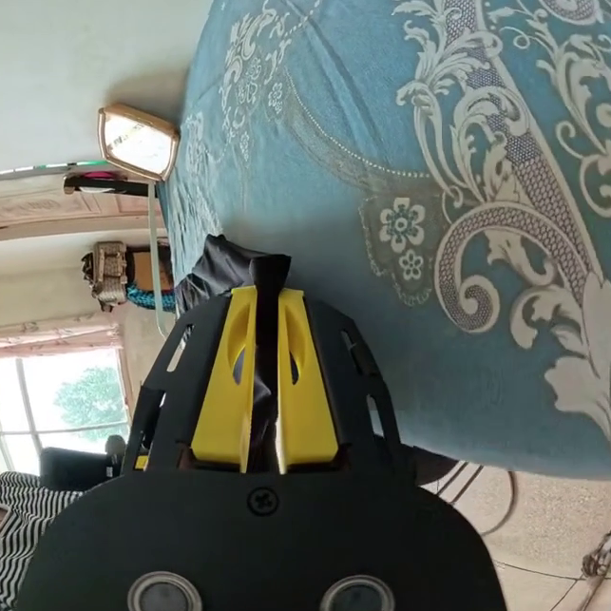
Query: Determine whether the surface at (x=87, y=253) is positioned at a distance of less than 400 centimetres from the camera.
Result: Yes.
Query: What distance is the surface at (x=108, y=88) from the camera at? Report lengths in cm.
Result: 49.4 centimetres.
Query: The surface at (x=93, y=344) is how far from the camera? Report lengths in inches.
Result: 84.0 inches.
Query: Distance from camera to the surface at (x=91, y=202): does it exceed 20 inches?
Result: Yes.
